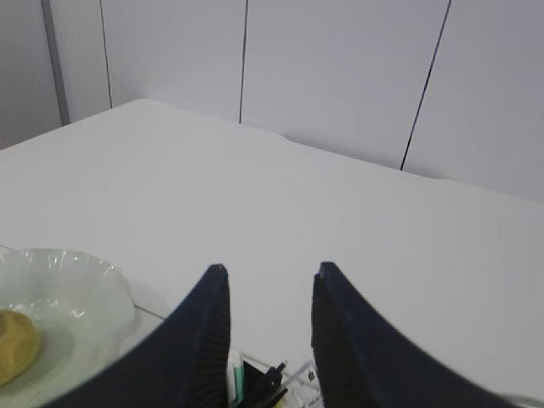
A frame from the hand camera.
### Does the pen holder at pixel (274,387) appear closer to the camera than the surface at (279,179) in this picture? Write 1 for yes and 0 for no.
1

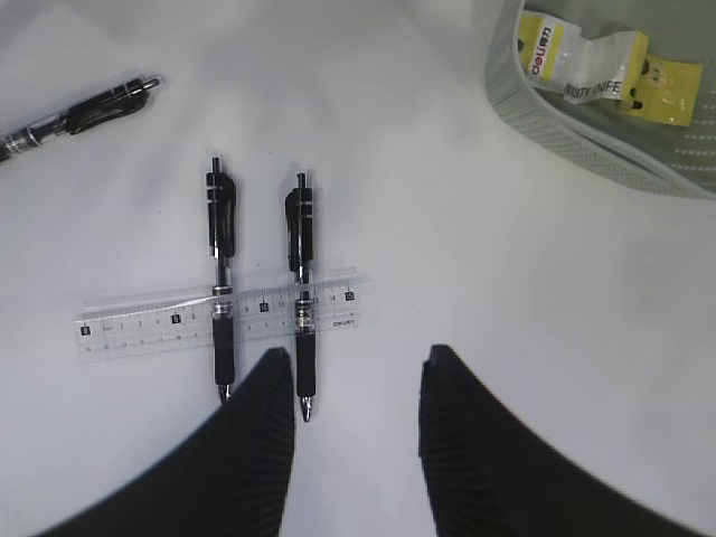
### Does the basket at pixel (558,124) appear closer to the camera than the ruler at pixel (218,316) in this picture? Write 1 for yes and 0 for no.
1

